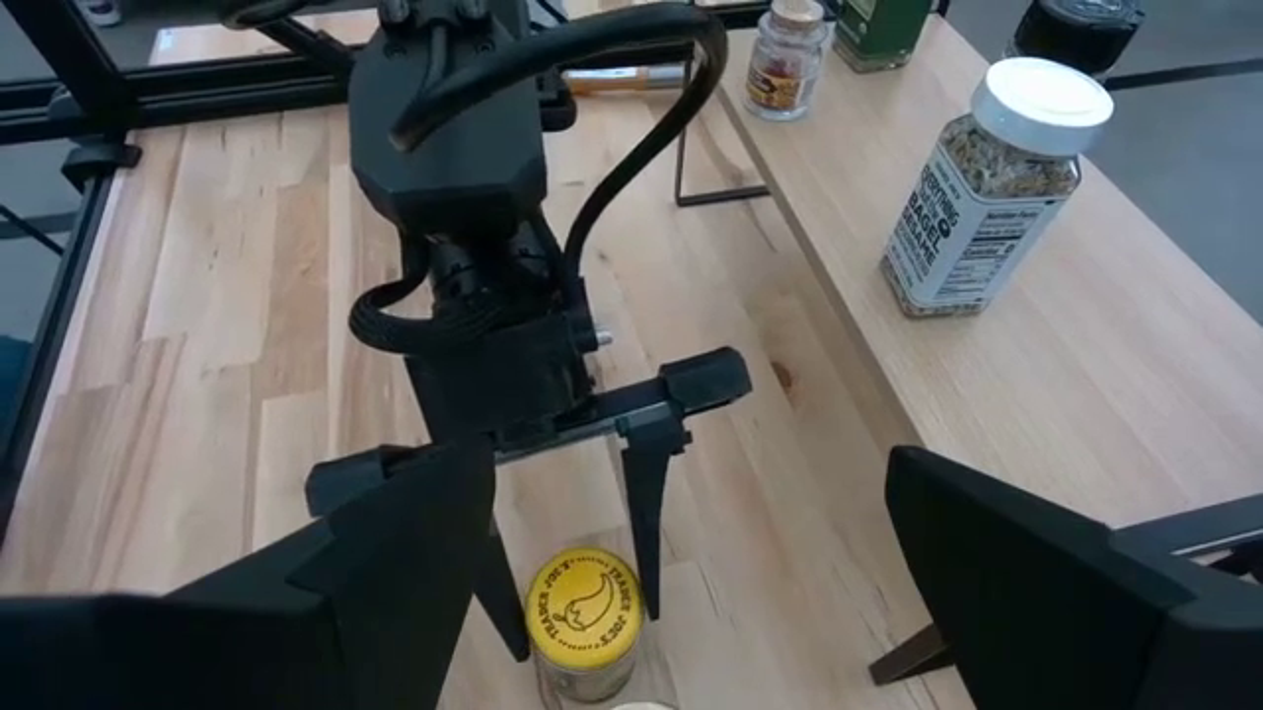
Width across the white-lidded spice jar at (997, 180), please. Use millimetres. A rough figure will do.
55 mm

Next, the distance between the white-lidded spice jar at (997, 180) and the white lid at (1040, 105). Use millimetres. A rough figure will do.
28 mm

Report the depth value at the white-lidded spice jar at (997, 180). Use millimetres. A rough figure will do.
241 mm

